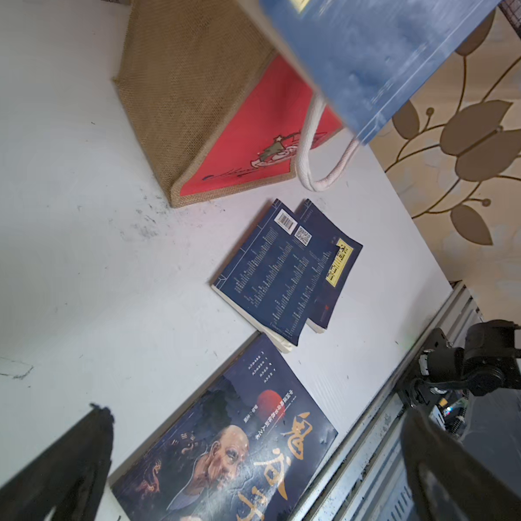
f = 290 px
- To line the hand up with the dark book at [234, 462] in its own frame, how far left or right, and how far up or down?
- In the end effector's frame, pointing the fingers straight at the dark book at [234, 462] calls for a shift of 2.4 centimetres to the left and 22.0 centimetres down.
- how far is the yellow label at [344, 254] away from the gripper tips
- 43.3 centimetres away.
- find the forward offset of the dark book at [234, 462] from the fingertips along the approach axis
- About 11.5 centimetres.
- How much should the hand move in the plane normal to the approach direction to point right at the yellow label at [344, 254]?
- It's 14.8 centimetres to the right and 13.0 centimetres down in the gripper's frame.
